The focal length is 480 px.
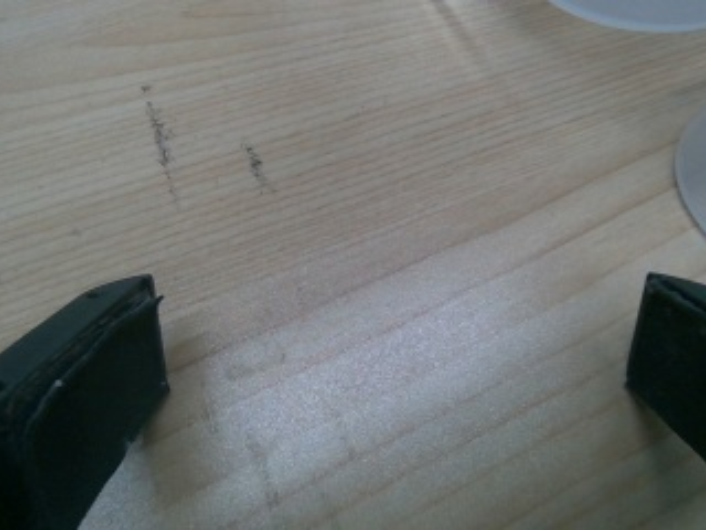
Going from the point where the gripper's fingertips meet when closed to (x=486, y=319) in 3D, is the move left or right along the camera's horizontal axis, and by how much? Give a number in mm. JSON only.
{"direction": "right", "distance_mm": 21}

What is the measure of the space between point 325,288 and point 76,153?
0.246ft

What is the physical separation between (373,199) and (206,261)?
4.2cm

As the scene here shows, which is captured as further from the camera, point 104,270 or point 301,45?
point 301,45

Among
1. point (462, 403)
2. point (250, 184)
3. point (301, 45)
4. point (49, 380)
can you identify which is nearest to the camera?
point (49, 380)

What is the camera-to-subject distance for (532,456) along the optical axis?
91 mm

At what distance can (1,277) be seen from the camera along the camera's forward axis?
0.105 metres

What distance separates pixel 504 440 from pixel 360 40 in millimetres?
114

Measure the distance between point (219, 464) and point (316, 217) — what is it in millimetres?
57

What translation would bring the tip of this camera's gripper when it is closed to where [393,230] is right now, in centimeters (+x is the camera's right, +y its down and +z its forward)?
(0.1, -1.5, 0.0)

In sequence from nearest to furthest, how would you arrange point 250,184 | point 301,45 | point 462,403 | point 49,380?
point 49,380 < point 462,403 < point 250,184 < point 301,45

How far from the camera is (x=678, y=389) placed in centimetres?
7.6

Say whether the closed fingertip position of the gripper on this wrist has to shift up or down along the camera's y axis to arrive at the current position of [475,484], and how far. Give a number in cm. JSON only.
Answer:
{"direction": "down", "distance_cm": 3.4}

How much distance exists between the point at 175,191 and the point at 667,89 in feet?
0.449

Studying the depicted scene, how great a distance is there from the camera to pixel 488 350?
10.0 centimetres

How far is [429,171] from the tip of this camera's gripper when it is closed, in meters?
0.033

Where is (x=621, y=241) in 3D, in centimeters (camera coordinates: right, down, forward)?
(6.3, -0.5, 11.3)

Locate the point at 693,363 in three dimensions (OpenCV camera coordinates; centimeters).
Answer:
(5.1, 1.5, 7.3)

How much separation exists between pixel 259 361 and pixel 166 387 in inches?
0.75

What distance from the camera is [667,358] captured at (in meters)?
0.077

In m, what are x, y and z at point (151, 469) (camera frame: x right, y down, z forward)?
(-0.038, 0.038, 0.088)

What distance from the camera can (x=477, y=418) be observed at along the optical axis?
3.69 inches

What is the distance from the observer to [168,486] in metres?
0.087

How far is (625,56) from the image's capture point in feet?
0.460

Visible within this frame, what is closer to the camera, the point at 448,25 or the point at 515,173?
the point at 515,173

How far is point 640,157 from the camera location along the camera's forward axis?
124 mm

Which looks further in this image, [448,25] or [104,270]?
[448,25]
